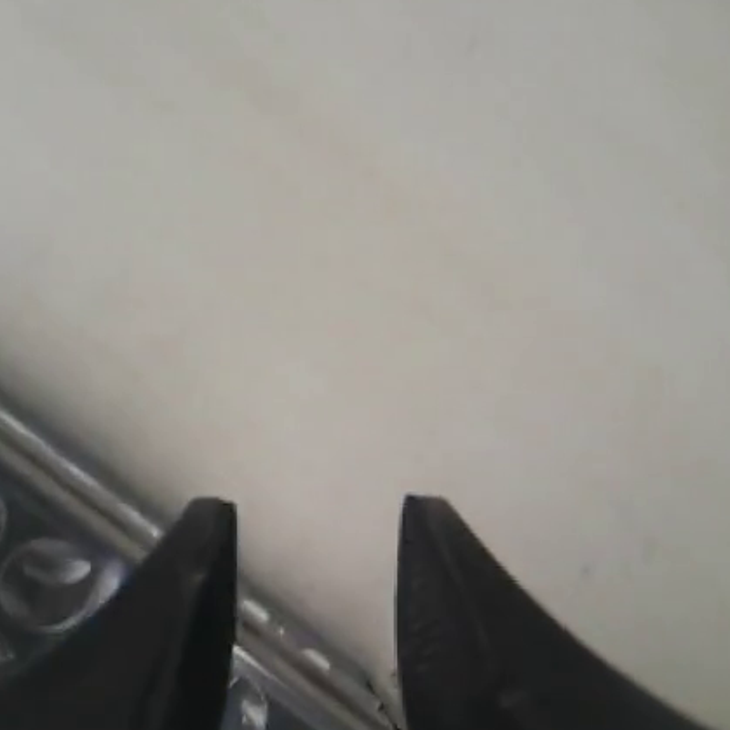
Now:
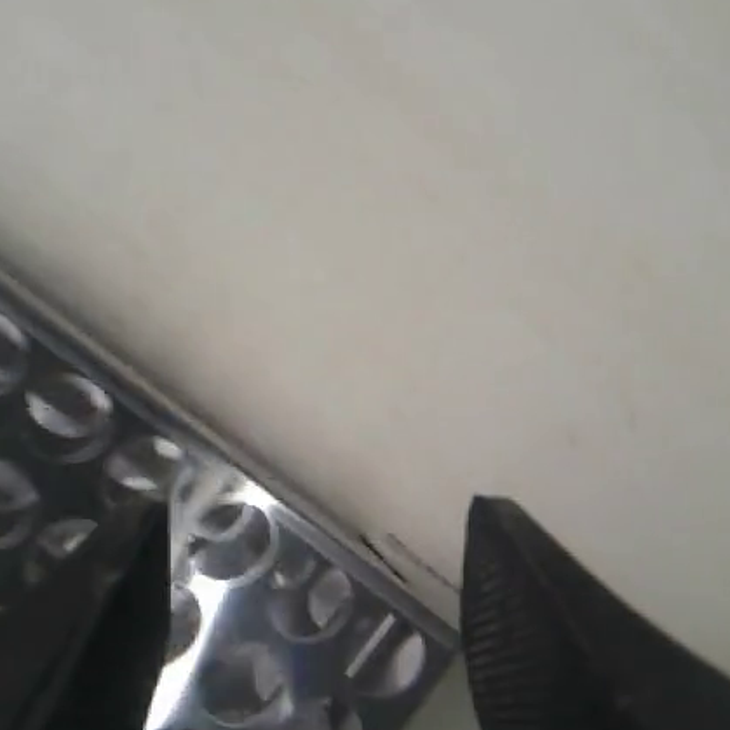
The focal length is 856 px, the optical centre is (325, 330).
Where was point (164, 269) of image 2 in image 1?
[160, 393]
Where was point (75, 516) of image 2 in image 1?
hidden
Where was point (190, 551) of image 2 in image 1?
hidden
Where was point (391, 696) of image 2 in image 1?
out of view
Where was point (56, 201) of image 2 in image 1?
[53, 326]
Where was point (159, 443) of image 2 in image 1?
hidden
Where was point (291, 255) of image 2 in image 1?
[289, 377]
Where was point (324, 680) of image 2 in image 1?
out of view
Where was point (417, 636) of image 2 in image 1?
out of view
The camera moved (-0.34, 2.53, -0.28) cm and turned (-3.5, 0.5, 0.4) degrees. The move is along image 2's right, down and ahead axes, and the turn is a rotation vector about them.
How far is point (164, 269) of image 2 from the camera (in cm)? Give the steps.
In image 1: (160, 393)
Lens distortion: small
Corrected for the turn = (160, 393) rotated by (3.5, -0.5, -0.4) degrees = (153, 342)
Disparity in y = 342 - 269 = 73 px
Pixels from centre = 342 - 330 = 12 px
Depth = (focal length * move down - pixels from centre * move ahead) / disparity = (856 * 2.53 - 12 * (-0.28)) / 73 = (2165.68 - (-3.36)) / 73 = 2169.04 / 73 = 29.7 cm
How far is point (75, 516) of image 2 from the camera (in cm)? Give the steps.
In image 1: hidden, so can't triangulate
Depth: about 20.5 cm
